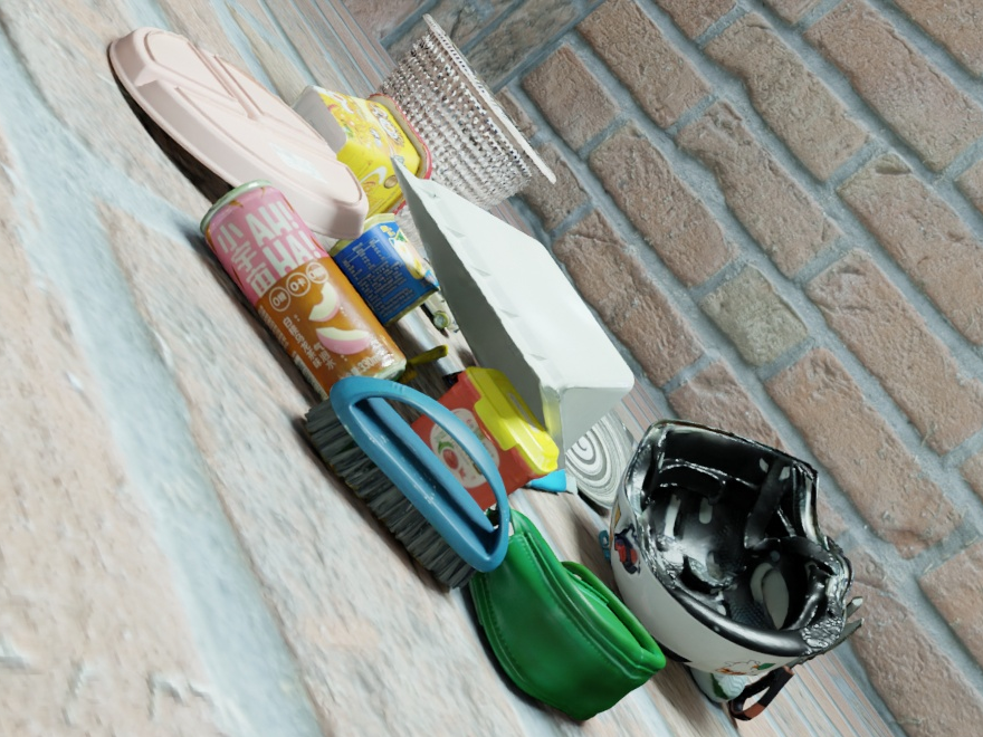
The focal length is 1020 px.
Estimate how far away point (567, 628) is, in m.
0.617
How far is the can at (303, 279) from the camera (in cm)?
63.9
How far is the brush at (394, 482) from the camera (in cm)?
59.0
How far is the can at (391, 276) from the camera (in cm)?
91.4
